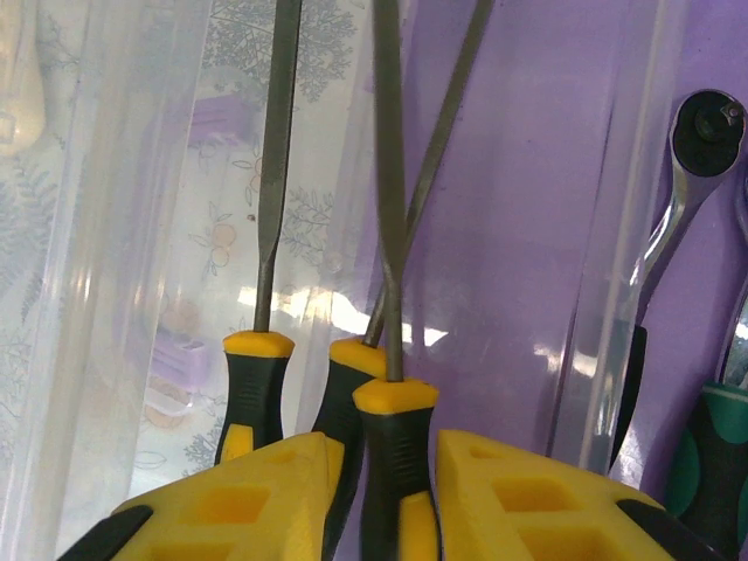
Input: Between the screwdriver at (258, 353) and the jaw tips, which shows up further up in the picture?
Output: the screwdriver at (258, 353)
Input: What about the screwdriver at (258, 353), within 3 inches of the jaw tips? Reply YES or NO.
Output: YES
